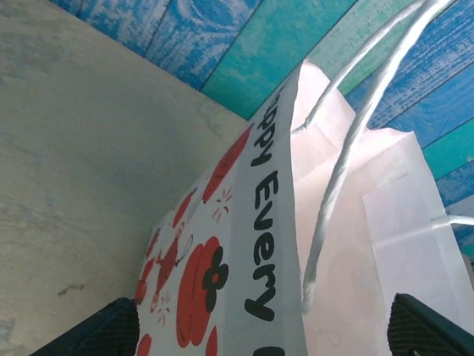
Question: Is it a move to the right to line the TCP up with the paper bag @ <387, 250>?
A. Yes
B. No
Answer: A

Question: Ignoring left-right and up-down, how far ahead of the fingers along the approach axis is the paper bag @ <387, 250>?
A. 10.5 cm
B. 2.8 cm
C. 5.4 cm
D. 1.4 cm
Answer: A

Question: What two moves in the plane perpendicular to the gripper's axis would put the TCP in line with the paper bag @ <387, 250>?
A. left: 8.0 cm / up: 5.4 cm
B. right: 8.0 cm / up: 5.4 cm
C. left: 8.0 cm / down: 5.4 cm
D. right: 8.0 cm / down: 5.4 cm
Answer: D

